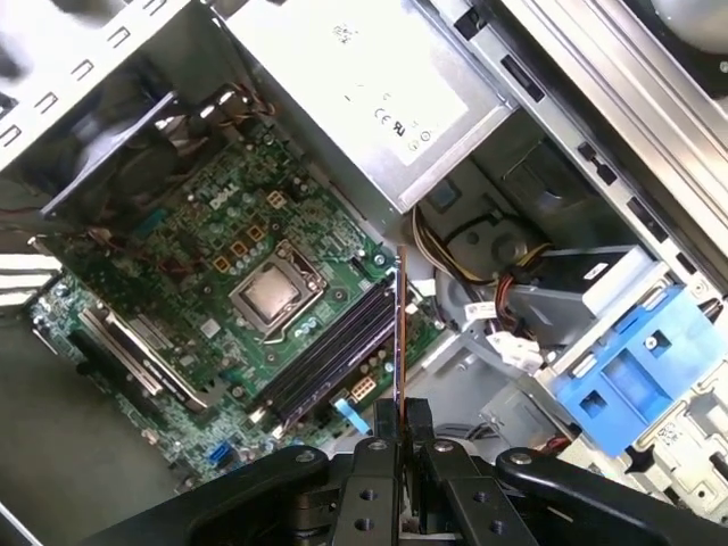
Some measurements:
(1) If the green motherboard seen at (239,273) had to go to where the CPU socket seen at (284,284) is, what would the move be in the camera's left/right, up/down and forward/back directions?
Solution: 37 mm right / 9 mm down / 3 mm back
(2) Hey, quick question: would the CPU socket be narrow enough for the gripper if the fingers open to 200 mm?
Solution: yes
